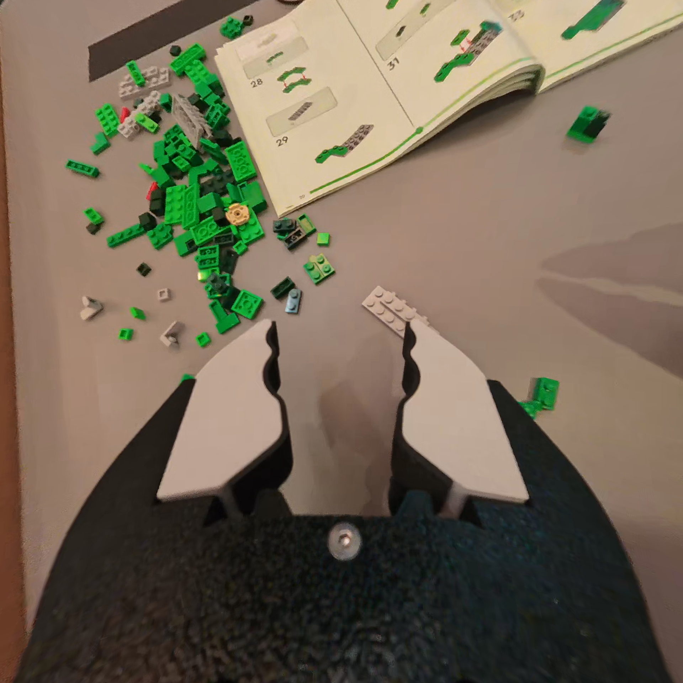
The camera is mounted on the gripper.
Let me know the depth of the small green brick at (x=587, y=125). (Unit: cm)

17.3

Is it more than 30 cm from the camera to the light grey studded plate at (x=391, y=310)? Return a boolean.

False

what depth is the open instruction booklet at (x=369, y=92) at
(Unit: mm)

208

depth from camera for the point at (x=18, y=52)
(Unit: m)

0.297

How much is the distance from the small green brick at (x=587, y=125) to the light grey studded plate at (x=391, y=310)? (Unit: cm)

16.2

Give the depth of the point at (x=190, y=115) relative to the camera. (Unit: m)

0.218

